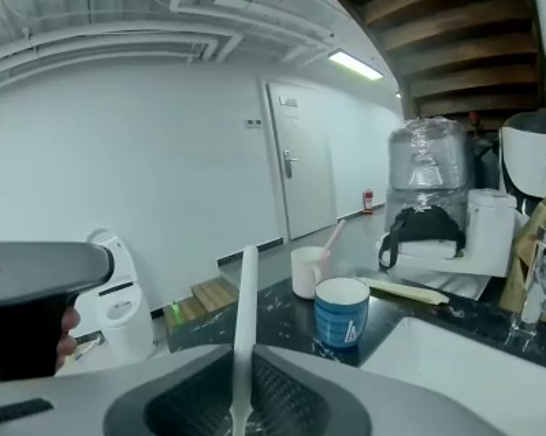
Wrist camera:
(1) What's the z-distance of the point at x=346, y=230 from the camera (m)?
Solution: 2.91 m.
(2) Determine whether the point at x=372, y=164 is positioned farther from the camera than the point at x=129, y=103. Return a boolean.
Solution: True
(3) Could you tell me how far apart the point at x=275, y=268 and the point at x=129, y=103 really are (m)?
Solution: 2.10 m.
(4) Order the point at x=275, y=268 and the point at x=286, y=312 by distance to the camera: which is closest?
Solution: The point at x=286, y=312.
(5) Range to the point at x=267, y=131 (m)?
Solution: 2.40 m.
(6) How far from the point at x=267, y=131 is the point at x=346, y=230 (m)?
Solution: 1.69 m.
